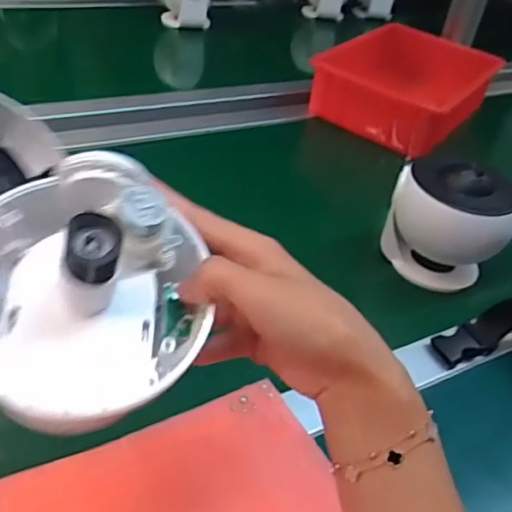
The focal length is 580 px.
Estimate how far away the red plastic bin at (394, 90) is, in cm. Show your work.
Opposite edges: (311, 58), (474, 112)
Actual size: about 27.0 cm
Apparent size = sqrt((474 - 311)^2 + (112 - 58)^2) = 172 px
Distance = focal length * actual size / apparent size = 580 * 27.0 / 172 = 91.0 cm
